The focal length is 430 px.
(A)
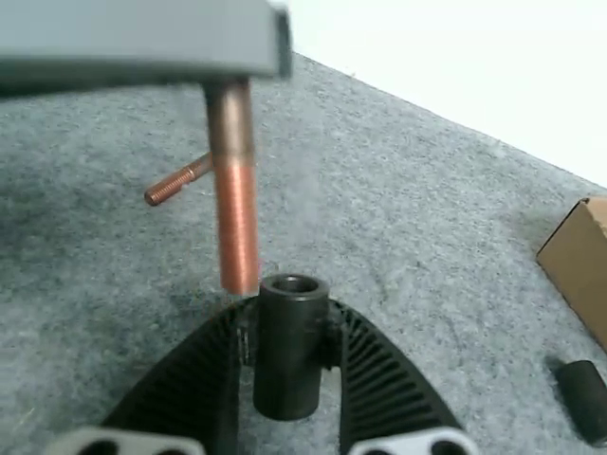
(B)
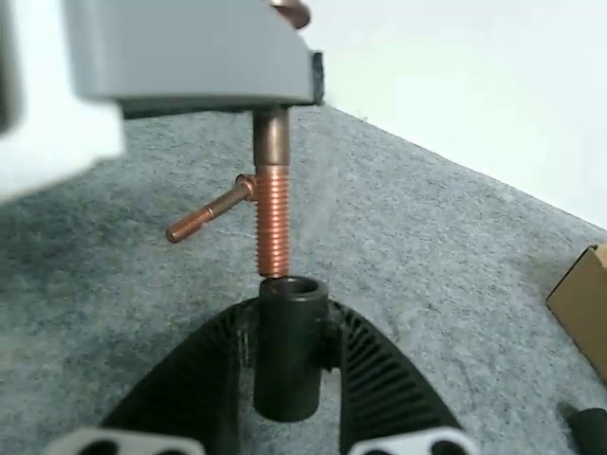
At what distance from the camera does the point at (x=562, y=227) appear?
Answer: roughly 0.358 m
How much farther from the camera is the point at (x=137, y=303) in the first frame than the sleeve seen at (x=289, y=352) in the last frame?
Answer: 0.072 m
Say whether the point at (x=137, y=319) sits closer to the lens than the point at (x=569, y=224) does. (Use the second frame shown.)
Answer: yes
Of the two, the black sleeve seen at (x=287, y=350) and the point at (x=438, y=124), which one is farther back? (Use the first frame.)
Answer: the point at (x=438, y=124)
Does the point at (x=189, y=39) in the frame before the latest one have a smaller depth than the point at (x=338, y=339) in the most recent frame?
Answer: yes
